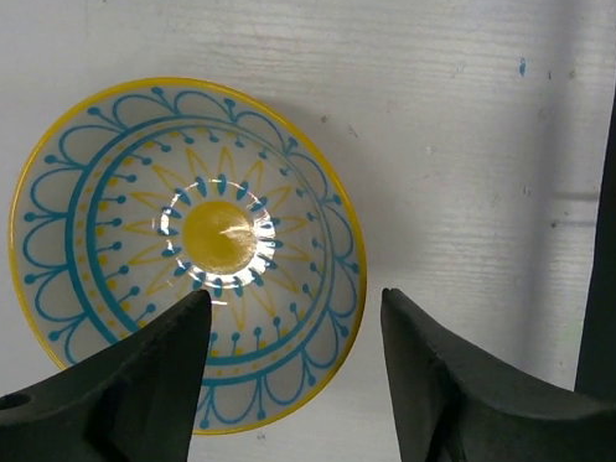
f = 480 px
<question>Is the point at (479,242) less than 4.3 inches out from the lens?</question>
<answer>no</answer>
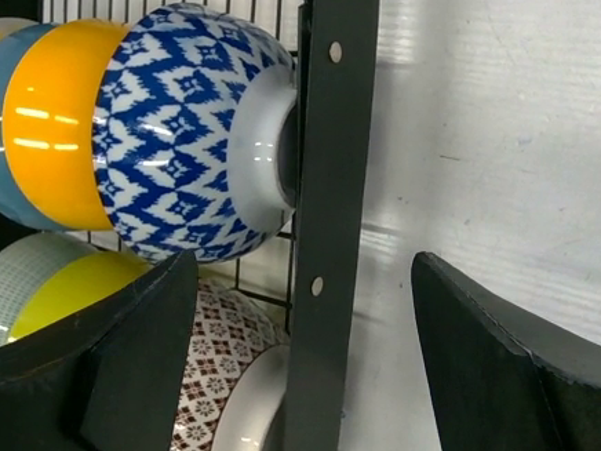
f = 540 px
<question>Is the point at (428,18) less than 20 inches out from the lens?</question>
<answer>yes</answer>
